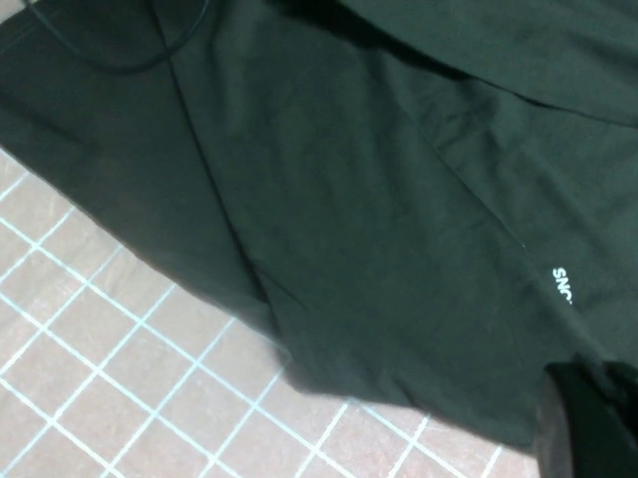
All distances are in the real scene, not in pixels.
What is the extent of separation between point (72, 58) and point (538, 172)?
384 millimetres

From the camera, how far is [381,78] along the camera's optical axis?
0.501 meters

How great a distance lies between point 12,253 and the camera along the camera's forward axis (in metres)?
0.439

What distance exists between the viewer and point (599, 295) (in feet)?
1.392

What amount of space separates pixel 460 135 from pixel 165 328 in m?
0.267

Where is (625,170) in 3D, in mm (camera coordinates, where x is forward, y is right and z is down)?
(466, 244, -55)

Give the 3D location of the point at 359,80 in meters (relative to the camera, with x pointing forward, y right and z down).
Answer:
(0.500, 0.034, -0.131)

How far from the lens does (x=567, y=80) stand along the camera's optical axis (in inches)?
19.73

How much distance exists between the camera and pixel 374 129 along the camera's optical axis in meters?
0.481

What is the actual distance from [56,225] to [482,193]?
1.026ft

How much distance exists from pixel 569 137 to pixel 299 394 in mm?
296

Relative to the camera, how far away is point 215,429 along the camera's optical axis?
387mm

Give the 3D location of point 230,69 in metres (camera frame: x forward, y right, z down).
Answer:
(0.503, -0.072, -0.139)

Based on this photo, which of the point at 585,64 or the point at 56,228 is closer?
the point at 56,228

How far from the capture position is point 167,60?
50.9 centimetres

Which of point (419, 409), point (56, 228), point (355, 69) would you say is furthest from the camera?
point (355, 69)

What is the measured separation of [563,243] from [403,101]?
0.562 ft

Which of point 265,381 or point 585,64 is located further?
point 585,64

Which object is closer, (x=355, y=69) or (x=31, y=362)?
(x=31, y=362)

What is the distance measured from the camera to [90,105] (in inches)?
19.27

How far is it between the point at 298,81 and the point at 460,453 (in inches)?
12.28

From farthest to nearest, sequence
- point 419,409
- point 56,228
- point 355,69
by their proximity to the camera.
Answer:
point 355,69, point 56,228, point 419,409

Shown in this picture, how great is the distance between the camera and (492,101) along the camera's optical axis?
491mm
